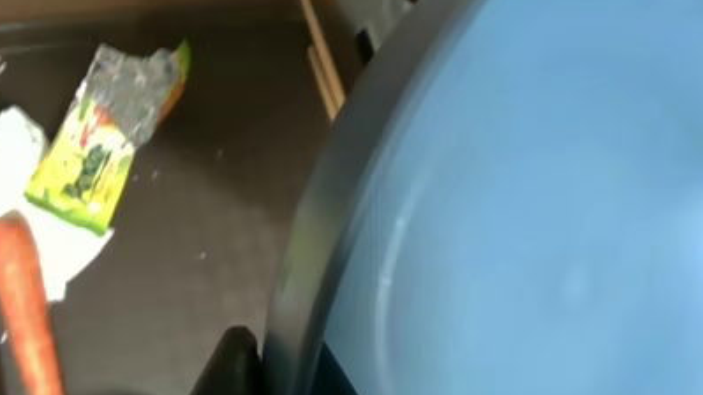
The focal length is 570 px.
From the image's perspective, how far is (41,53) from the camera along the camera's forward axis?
0.364m

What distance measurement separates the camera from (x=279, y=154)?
417 mm

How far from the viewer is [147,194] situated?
37.5cm

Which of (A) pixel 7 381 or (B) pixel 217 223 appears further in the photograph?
(B) pixel 217 223

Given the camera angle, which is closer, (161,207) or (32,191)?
(32,191)

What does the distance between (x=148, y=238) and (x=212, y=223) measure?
0.044 meters

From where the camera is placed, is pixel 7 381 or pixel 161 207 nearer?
pixel 7 381

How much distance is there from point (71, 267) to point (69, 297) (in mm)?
19

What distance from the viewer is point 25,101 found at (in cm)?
35.4

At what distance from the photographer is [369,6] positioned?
1.406 feet

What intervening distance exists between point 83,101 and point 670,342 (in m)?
0.324

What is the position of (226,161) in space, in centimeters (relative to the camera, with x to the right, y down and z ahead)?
(-9.0, -2.6, 40.1)

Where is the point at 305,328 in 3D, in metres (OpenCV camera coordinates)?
(-0.006, 0.016, 0.071)

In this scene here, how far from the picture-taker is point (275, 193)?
41.1cm

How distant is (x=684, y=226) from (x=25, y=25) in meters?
0.390

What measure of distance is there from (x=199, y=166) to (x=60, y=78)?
0.114 meters

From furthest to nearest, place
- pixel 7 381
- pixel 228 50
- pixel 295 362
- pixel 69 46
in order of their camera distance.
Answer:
pixel 228 50 > pixel 69 46 > pixel 7 381 > pixel 295 362

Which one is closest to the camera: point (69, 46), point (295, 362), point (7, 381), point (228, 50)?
point (295, 362)

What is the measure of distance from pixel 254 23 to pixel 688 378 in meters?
0.354

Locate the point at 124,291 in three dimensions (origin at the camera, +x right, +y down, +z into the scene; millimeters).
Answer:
(-147, 61, 358)

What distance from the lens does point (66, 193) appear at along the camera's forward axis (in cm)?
33.8

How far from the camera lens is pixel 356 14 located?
444 millimetres

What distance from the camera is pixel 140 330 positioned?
358 mm
